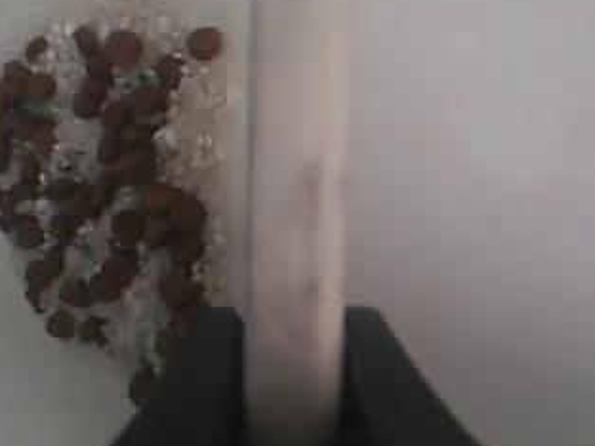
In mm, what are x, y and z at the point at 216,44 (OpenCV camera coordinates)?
(-17, -38, 196)

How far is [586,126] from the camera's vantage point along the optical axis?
14.6 centimetres

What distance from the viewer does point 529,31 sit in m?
0.150

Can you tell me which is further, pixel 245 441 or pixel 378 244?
pixel 378 244

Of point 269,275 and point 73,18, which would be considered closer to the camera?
point 269,275

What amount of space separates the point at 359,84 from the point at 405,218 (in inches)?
1.04

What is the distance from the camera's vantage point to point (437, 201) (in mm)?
166

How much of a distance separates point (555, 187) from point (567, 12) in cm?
2.8

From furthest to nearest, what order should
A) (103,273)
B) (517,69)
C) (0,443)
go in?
(0,443) → (103,273) → (517,69)

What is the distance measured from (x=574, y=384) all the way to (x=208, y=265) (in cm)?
8.1

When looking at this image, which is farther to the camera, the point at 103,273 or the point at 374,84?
the point at 103,273

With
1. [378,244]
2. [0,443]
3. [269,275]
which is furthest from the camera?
[0,443]

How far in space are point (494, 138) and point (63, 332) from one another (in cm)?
12.7

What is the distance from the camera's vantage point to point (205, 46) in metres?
0.196

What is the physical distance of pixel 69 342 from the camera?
0.812 ft

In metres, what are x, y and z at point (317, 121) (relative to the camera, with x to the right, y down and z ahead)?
(0.002, -0.009, 0.084)

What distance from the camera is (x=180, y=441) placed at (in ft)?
0.288

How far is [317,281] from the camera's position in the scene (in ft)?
0.291

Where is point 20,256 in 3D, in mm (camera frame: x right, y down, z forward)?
(-73, 9, 248)

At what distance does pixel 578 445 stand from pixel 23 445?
0.548ft

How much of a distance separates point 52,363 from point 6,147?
5.8 centimetres

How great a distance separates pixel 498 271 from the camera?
160mm

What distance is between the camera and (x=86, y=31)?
0.713 feet
